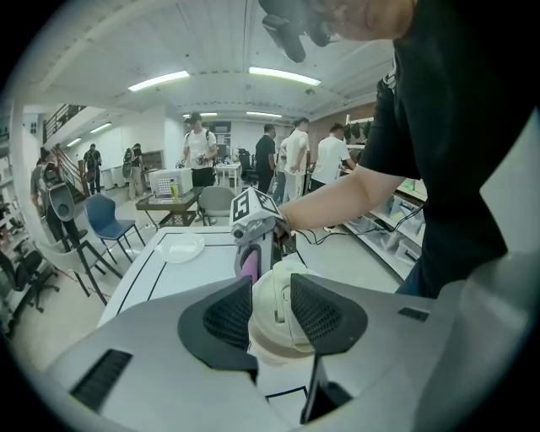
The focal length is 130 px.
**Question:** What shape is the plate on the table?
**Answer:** round

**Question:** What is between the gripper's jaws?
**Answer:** a pale, off-white rounded object

**Question:** The white plate seen at (182, 248): less than 0.8 meters from camera?
**Answer:** yes

**Question:** What's the straight distance from the white plate seen at (182, 248) over to pixel (358, 230)?
**Answer:** 2.28 meters

**Question:** what depth is pixel (217, 119) at
**Answer:** 4.67 meters

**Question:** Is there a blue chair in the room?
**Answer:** Yes, there is a blue chair on the left.

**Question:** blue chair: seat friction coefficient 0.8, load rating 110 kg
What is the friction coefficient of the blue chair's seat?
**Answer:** 0.8

